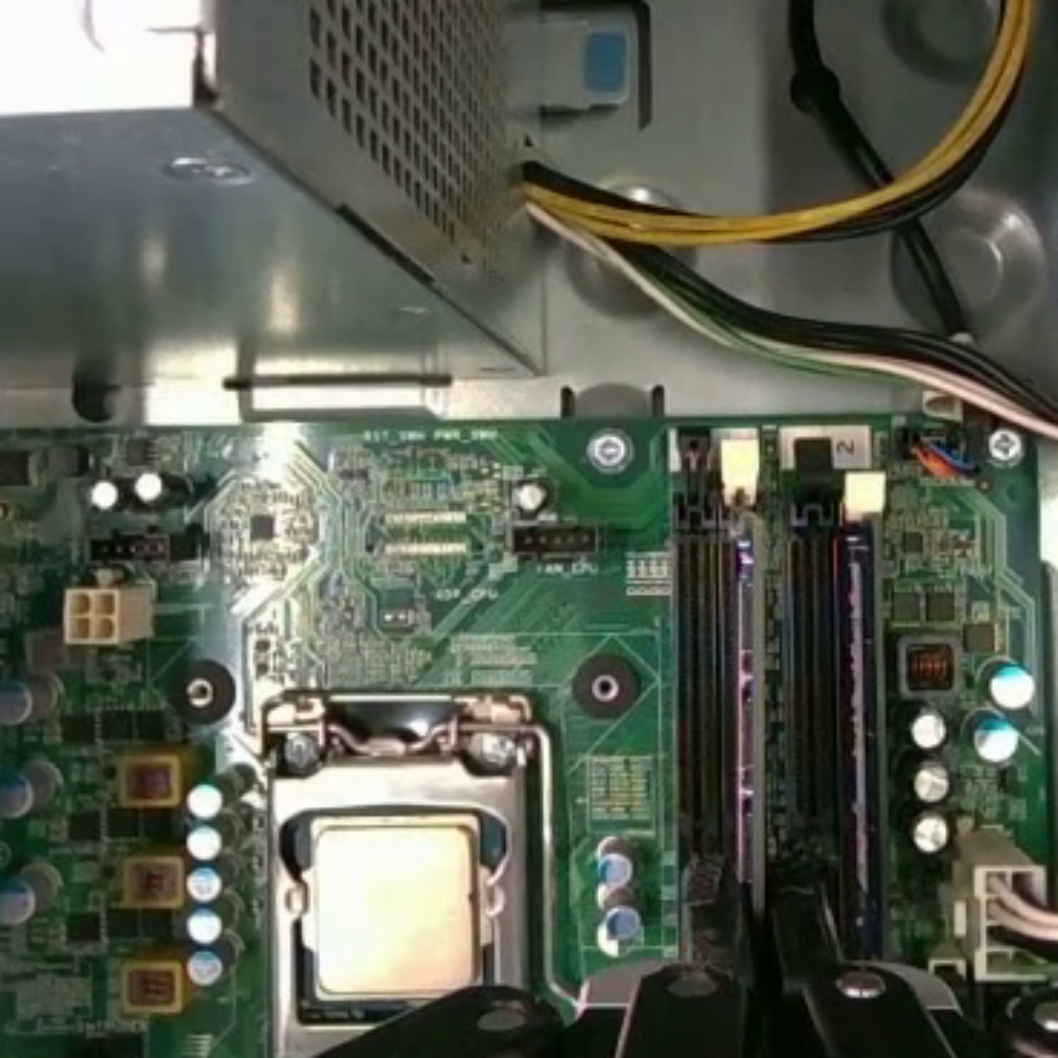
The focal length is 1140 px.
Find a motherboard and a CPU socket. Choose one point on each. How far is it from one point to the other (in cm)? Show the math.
Motherboard: pixel (199, 748), depth ~ 20.9 cm
CPU socket: pixel (403, 820), depth ~ 20.3 cm
Difference across the image ~ 4.1 cm
Depth difference = 20.9 - 20.3 = 0.6 cm
Straight-line distance = sqrt(difference across the image**2 + depth difference**2) = sqrt(4.1**2 + 0.6**2) = 4.1 cm
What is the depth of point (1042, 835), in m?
0.206
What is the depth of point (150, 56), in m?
0.071
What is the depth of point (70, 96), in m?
0.071
